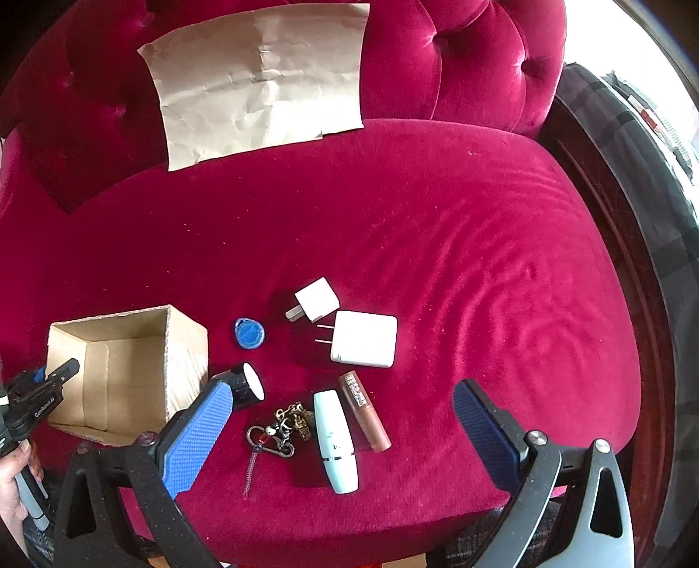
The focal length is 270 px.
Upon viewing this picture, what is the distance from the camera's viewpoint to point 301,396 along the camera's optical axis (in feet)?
0.719

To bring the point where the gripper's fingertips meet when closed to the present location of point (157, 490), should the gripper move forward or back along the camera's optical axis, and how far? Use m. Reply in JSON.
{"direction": "back", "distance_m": 0.086}

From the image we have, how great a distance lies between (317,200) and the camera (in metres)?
0.282

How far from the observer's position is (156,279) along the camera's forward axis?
0.830 feet

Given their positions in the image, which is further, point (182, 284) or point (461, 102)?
point (461, 102)

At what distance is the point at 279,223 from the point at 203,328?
0.135 meters

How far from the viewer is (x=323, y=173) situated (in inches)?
11.65

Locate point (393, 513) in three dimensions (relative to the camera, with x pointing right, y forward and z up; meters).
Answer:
(0.044, 0.184, -0.188)

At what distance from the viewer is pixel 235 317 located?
240mm

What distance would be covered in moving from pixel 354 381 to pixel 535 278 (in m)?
0.239

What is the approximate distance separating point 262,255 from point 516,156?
1.359ft

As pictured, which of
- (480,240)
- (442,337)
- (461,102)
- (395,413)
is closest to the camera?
(395,413)

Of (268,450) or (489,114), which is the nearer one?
(268,450)

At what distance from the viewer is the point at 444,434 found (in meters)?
0.207

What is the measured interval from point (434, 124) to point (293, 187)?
256 mm

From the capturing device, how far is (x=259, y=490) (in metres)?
0.189

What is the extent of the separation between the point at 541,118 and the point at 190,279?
66.4 cm

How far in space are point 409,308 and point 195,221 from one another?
0.865 ft

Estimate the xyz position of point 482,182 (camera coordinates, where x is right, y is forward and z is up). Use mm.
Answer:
(182, 295, 160)

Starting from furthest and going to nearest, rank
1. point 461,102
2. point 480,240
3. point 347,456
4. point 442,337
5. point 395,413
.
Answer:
point 461,102 → point 480,240 → point 442,337 → point 395,413 → point 347,456

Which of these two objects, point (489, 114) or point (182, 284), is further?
point (489, 114)

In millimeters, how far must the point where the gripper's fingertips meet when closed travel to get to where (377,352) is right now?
82

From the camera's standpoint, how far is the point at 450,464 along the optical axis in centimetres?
19.8

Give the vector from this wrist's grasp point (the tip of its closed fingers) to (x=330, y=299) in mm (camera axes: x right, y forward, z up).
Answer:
(-13, 91, 40)

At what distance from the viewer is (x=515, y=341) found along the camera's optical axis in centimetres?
23.5

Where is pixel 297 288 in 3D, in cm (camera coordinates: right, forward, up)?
(-4.4, 24.9, 1.5)

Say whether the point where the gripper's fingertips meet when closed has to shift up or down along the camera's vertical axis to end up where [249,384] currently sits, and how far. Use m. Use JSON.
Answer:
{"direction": "down", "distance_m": 0.026}
